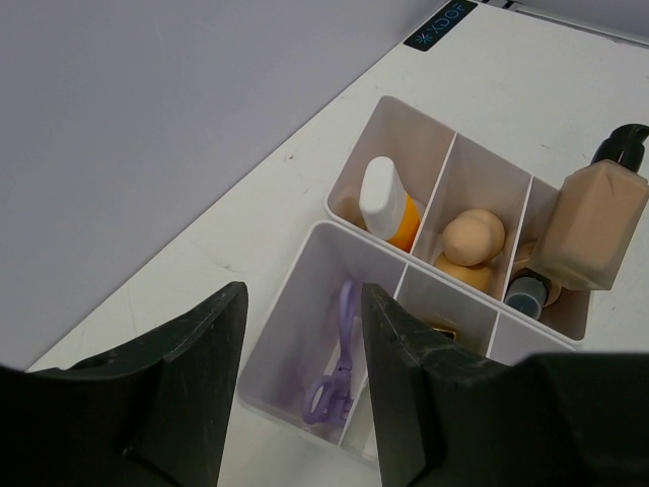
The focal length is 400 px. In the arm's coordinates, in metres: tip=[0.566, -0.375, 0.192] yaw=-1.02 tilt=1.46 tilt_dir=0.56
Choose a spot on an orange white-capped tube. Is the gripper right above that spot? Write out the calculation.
Orange white-capped tube: pixel (387, 203)
Going straight down, the gripper lands at: (348, 394)
Offset right in the image ≈ 0.036 m
Offset up in the image ≈ 0.053 m
Image right, in the arm's axes = (cos(yaw), sin(yaw)) = (cos(-1.02), sin(-1.02)) = (0.523, -0.852)
Image up, in the arm's axes = (-sin(yaw), cos(yaw)) = (0.852, 0.523)
Move = offset right * image right + offset up * image up = 0.036 * (0.523, -0.852) + 0.053 * (0.852, 0.523) = (0.064, -0.003) m
Target = tip + move = (0.566, -0.375) + (0.064, -0.003) = (0.630, -0.378) m
Length of the move = sqrt(0.064^2 + (-0.003)^2) = 0.064 m
Lined up (within 0.02 m)? 0.064 >= 0.02, so no
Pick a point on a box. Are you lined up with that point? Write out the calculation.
Box: pixel (282, 325)
Going straight down, the gripper lands at: (348, 394)
Offset right in the image ≈ -0.020 m
Offset up in the image ≈ 0.006 m
Image right, in the arm's axes = (cos(yaw), sin(yaw)) = (cos(-1.02), sin(-1.02)) = (0.523, -0.852)
Image up, in the arm's axes = (-sin(yaw), cos(yaw)) = (0.852, 0.523)
Move = offset right * image right + offset up * image up = -0.020 * (0.523, -0.852) + 0.006 * (0.852, 0.523) = (-0.005, 0.020) m
Target = tip + move = (0.566, -0.375) + (-0.005, 0.020) = (0.561, -0.355) m
Length of the move = sqrt((-0.005)^2 + 0.020^2) = 0.021 m
Lined up (within 0.02 m)? 0.021 >= 0.02, so no
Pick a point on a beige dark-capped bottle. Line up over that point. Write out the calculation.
Beige dark-capped bottle: pixel (593, 228)
Going straight down, the gripper lands at: (348, 394)
Offset right in the image ≈ 0.147 m
Offset up in the image ≈ 0.058 m
Image right, in the arm's axes = (cos(yaw), sin(yaw)) = (cos(-1.02), sin(-1.02)) = (0.523, -0.852)
Image up, in the arm's axes = (-sin(yaw), cos(yaw)) = (0.852, 0.523)
Move = offset right * image right + offset up * image up = 0.147 * (0.523, -0.852) + 0.058 * (0.852, 0.523) = (0.126, -0.095) m
Target = tip + move = (0.566, -0.375) + (0.126, -0.095) = (0.692, -0.470) m
Length of the move = sqrt(0.126^2 + (-0.095)^2) = 0.158 m
Already lined up (within 0.02 m)? 0.158 >= 0.02, so no
